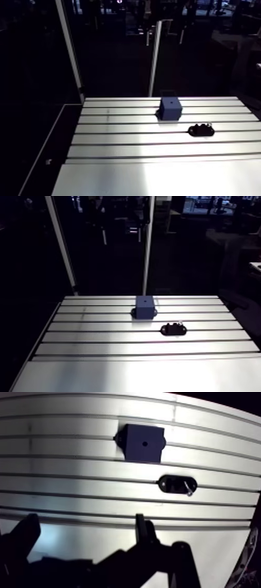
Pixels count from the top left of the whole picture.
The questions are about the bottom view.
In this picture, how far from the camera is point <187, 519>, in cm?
About 55.1 centimeters from the camera.

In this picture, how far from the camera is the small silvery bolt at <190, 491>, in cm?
About 46.3 centimeters from the camera.

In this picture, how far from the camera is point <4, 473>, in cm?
About 46.1 centimeters from the camera.

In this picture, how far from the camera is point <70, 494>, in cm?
About 49.6 centimeters from the camera.

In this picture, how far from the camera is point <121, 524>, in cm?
About 53.4 centimeters from the camera.

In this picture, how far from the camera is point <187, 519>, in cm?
About 55.1 centimeters from the camera.

